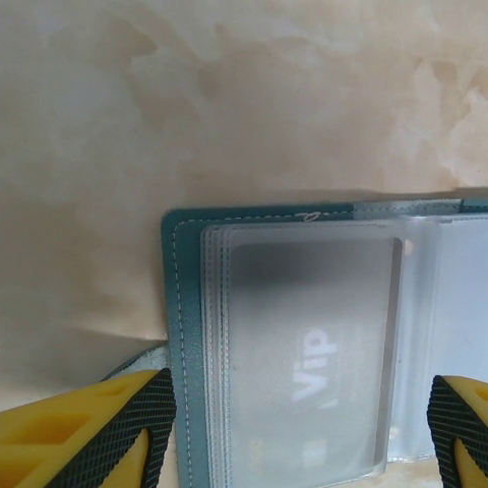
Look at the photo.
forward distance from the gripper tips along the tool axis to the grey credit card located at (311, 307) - 33 millimetres
